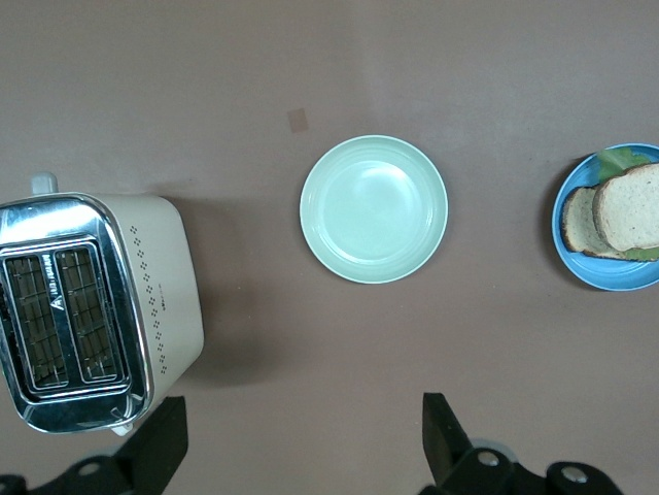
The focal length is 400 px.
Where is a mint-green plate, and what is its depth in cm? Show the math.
Location: (374, 208)
Edges: (373, 135), (373, 284)
Size in the image = 284 - 135 = 149 px
Real size: about 20.1 cm
Depth = focal length * real size / size in the image = 400 * 20.1 / 149 = 54.0 cm
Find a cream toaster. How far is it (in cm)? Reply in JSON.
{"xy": [92, 308], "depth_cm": 42.0}
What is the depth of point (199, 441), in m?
0.609
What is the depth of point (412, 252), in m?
0.555
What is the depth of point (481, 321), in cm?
57.7
